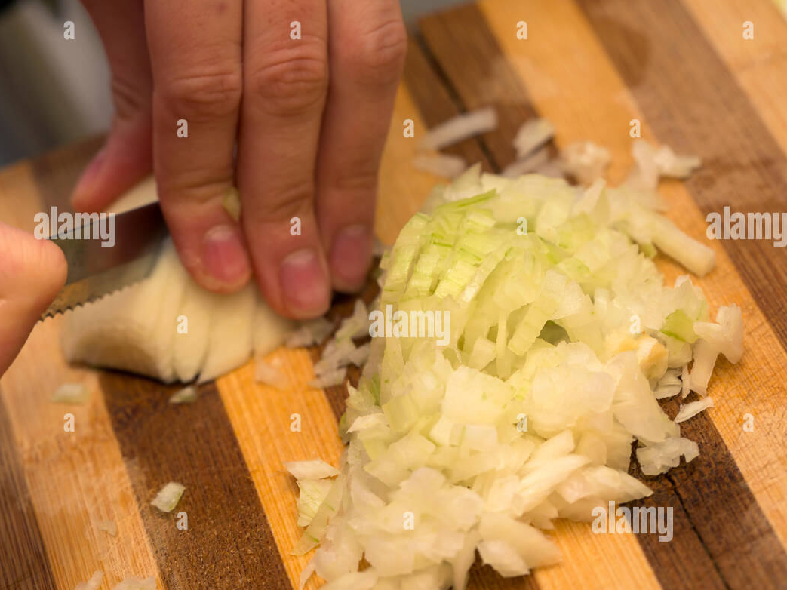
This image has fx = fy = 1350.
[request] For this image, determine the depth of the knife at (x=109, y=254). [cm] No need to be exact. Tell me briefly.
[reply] 34 centimetres from the camera.
